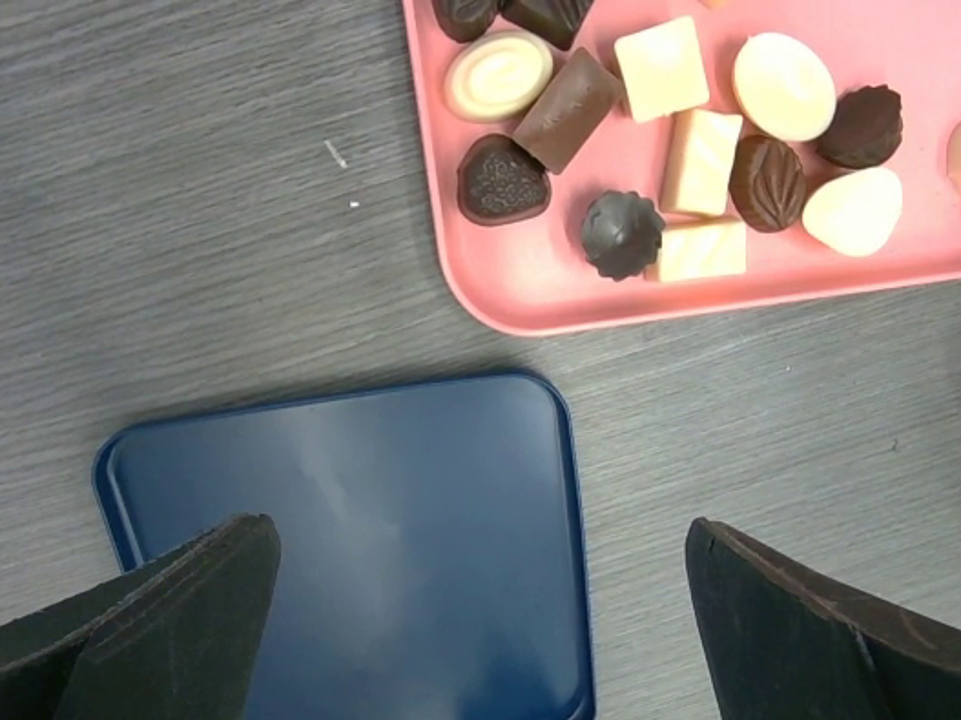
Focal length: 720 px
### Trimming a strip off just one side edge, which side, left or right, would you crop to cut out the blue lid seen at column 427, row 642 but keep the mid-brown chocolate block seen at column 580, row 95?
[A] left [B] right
[A] left

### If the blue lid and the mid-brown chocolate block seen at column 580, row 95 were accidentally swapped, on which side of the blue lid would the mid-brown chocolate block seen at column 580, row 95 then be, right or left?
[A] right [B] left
[B] left

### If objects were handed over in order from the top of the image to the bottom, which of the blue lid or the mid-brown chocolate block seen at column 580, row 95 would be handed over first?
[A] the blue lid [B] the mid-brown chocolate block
[B] the mid-brown chocolate block

